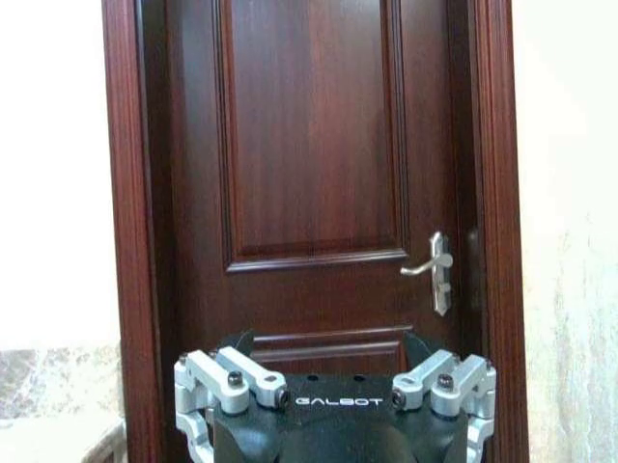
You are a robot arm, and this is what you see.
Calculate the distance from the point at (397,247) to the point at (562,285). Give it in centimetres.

32.8 centimetres

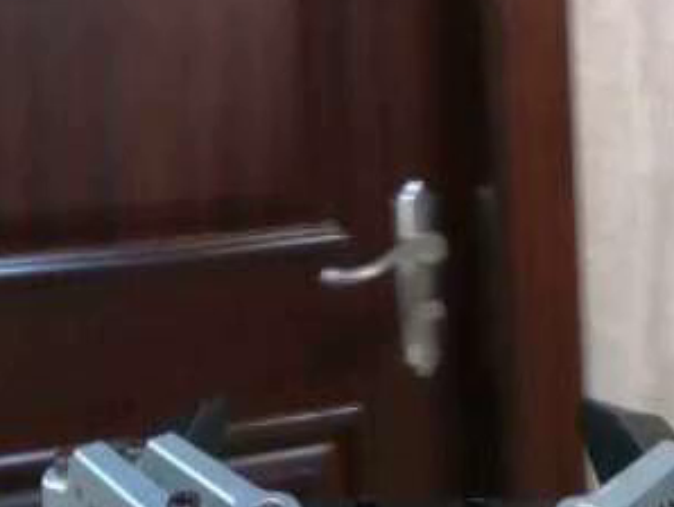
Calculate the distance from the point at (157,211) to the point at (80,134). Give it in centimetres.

8.8 centimetres

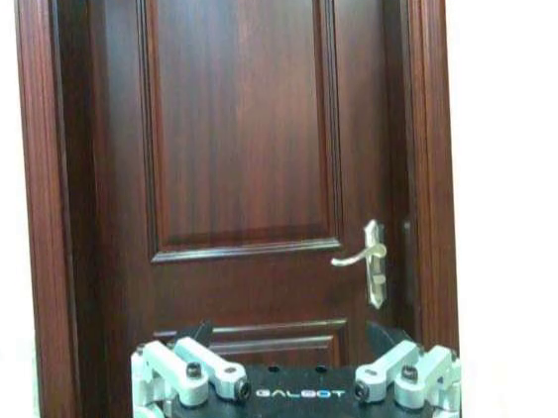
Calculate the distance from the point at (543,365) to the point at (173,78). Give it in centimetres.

87.1 centimetres

